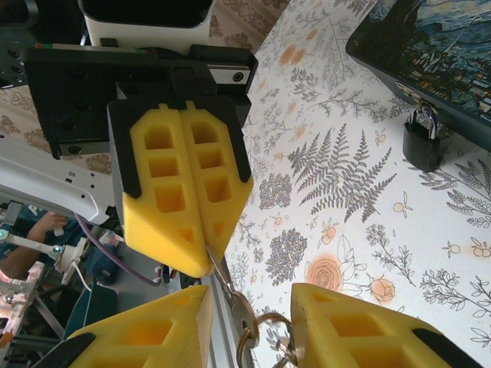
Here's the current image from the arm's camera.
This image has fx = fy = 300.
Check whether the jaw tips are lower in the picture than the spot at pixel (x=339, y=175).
Yes.
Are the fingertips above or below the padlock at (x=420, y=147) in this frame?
The fingertips appear below the padlock at (x=420, y=147) in the frame.
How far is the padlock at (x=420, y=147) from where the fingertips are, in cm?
Looks like 18.5 cm.
